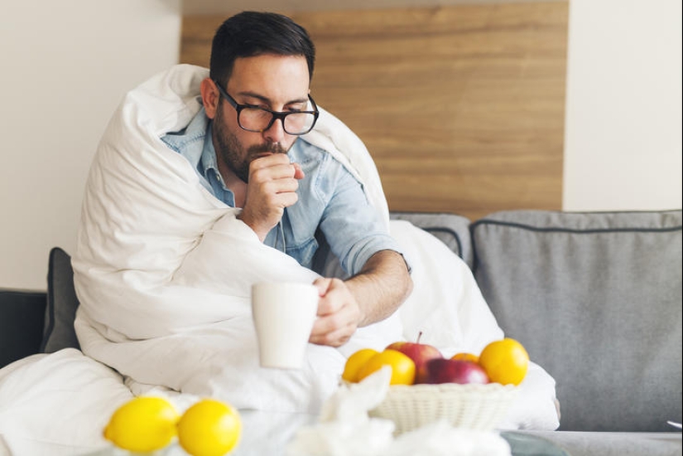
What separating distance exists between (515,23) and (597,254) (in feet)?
2.51

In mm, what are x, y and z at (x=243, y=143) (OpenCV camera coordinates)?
(-200, -174, 1597)

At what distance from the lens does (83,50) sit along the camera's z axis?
7.16 ft

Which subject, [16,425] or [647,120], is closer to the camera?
[16,425]

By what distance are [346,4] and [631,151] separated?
953 millimetres

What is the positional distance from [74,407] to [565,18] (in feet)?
5.72

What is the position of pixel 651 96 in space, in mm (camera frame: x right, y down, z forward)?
(883, -374, 2225)

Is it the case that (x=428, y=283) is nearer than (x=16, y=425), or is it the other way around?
(x=16, y=425)

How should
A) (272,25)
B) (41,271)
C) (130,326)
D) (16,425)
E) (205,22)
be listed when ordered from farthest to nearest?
(205,22), (41,271), (272,25), (130,326), (16,425)

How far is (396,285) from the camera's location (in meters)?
1.42

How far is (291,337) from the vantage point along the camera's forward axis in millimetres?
856

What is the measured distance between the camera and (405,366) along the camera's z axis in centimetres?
87

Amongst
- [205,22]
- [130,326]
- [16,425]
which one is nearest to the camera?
[16,425]

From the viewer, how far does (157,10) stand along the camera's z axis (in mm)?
2480

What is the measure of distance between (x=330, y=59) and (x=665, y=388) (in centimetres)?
133

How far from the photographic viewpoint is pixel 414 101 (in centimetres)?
235

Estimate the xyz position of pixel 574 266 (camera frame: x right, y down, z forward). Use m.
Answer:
(0.58, 0.10, 1.94)

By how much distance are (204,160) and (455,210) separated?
3.02 ft

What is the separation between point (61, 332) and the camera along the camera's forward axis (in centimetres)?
165

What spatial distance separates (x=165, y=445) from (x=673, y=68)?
1952 mm

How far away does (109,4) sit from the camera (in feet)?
7.46

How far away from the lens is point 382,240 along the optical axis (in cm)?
154
